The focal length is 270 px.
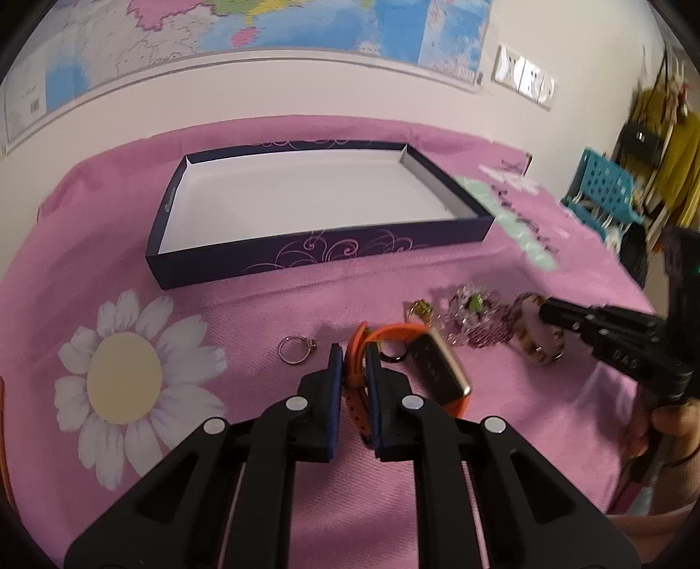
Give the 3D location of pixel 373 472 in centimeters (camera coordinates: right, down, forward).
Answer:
(1.0, 9.3, 10.7)

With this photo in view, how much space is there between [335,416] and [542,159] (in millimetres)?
846

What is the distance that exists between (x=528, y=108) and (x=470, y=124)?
20.2 cm

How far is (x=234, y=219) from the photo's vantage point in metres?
0.220

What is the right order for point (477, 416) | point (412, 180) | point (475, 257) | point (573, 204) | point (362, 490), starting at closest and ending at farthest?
1. point (362, 490)
2. point (477, 416)
3. point (475, 257)
4. point (412, 180)
5. point (573, 204)

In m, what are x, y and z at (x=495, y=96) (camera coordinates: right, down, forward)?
(0.301, -0.389, 0.404)

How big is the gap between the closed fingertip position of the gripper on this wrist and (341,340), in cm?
2.9

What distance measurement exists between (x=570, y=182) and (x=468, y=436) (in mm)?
1070

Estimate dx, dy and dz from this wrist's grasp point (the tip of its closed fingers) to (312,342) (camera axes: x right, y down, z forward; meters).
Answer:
(-0.023, 0.001, 0.024)

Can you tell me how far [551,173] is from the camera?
627mm

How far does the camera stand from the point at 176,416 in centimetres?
10.7

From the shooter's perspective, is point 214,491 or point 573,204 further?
point 573,204

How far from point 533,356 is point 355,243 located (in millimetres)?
159

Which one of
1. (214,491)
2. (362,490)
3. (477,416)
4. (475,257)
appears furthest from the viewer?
(475,257)

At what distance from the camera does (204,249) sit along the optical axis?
151 mm

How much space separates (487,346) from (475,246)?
11.6 centimetres

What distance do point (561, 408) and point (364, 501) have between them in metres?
0.150

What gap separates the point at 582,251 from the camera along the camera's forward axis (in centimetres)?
29.6

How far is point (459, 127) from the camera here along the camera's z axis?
446 mm

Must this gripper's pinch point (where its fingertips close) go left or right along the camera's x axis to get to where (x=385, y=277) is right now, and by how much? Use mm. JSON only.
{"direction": "right", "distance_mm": 25}

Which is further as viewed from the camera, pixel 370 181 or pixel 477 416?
pixel 370 181

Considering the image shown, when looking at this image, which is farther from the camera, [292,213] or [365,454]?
[292,213]

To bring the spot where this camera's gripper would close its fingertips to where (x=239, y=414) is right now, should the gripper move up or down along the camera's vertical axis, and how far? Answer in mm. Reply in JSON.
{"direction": "down", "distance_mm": 33}

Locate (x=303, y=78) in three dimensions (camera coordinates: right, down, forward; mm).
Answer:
(-71, -300, 308)

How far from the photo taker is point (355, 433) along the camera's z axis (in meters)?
0.121

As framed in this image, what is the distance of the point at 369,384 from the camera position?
8.9 centimetres

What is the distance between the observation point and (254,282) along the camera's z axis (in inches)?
7.01
